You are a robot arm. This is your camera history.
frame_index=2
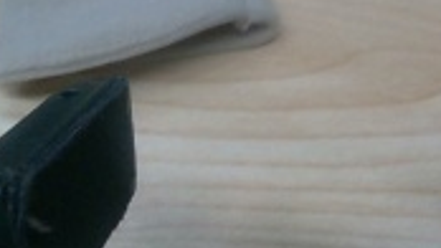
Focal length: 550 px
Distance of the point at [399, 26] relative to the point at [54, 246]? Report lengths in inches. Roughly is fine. Between the point at [54, 246] and the point at [399, 26], the distance is 6 in.
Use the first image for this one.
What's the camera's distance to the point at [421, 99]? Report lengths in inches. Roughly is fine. The distance from the camera to the point at [421, 99] comes out to 6 in.
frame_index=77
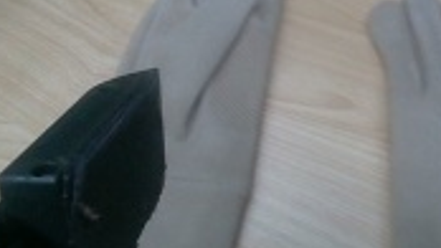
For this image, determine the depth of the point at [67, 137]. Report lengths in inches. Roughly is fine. In camera coordinates, the point at [67, 137] has a depth of 3 in.
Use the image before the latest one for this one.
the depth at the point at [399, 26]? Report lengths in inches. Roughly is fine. The point at [399, 26] is at a depth of 7 in.
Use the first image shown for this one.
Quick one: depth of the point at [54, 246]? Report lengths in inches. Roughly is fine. The picture puts the point at [54, 246] at a depth of 3 in.
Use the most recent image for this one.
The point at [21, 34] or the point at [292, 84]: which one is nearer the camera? Between the point at [21, 34] and the point at [292, 84], the one that comes first in depth is the point at [292, 84].
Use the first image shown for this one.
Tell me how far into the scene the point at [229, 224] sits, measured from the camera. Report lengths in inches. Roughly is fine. The z-distance from the camera to the point at [229, 224] is 5 in.
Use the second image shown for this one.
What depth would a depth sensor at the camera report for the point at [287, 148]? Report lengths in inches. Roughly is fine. The depth at the point at [287, 148] is 11 in.
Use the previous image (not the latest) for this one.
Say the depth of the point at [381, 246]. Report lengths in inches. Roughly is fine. The z-distance from the camera to the point at [381, 246] is 5 in.
